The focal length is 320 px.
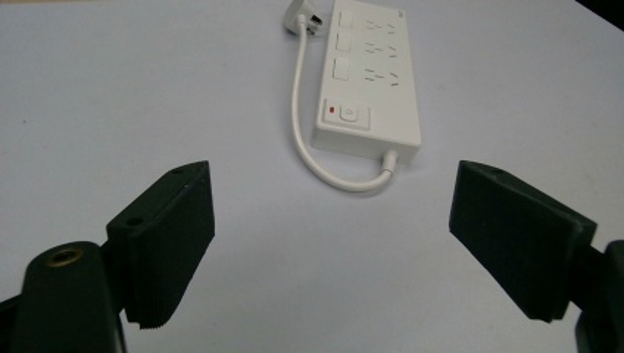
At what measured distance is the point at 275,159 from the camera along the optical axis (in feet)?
0.83

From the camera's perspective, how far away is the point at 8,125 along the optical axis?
23.4 cm

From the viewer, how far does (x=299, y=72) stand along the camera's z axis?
0.28 m

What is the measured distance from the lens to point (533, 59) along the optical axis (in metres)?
0.40

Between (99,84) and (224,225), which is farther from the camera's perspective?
(99,84)

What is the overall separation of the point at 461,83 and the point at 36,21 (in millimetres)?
431

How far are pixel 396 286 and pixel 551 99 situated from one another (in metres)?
0.31

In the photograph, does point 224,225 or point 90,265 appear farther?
point 224,225

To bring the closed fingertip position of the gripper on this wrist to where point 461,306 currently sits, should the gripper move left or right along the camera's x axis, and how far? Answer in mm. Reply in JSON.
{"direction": "right", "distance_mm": 87}

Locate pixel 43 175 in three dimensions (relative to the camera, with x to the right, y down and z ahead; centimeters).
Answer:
(-18.3, -0.1, 21.6)

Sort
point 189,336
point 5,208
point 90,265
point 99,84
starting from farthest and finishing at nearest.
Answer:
point 99,84, point 5,208, point 189,336, point 90,265

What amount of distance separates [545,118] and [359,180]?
9.16 inches

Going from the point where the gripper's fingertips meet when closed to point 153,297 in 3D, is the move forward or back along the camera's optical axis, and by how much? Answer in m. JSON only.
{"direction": "back", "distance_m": 0.044}

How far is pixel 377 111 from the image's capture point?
0.27 m

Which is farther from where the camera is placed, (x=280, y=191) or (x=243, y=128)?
(x=243, y=128)

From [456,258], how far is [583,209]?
138mm

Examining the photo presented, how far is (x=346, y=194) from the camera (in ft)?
0.79

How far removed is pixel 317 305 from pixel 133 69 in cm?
25.7

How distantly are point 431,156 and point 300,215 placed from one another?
0.431 ft

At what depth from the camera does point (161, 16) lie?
0.34 meters

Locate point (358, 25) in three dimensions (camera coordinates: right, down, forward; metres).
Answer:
(0.049, -0.160, 0.337)

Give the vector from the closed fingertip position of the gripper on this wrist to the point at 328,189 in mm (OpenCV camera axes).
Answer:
(3, 2, 129)

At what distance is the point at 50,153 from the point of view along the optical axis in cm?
22.6

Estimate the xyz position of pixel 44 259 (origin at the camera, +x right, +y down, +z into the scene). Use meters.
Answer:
(-0.055, 0.017, 0.065)

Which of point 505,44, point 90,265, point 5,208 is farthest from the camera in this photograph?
point 505,44

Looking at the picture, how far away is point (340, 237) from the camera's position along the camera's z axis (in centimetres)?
22.1

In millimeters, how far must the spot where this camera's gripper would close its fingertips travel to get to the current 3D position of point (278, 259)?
108
